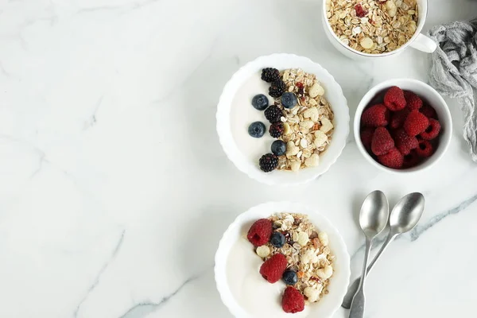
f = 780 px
Operator: How long is the silver spoon at x=397, y=227 from one end to the other? Reply in plain English.
Robot: Estimated 6 in.
Operator: how wide would u say the spoon bowl at x=374, y=214 is
Reply in plain English.
Robot: It's about 1 in across.
Operator: Looking at this photo, what's the depth of the small white bowl of raspberries at x=402, y=126? Reply in plain English.
Robot: That's 31 in.
Operator: Find the true width of the white scalloped bowl at x=254, y=164. Reply in plain English.
Robot: I'd put it at 5 in.
Operator: What's the 3D distance the silver spoon at x=397, y=227 to the raspberry at x=273, y=268? Reply in plain English.
Robot: About 6 in.
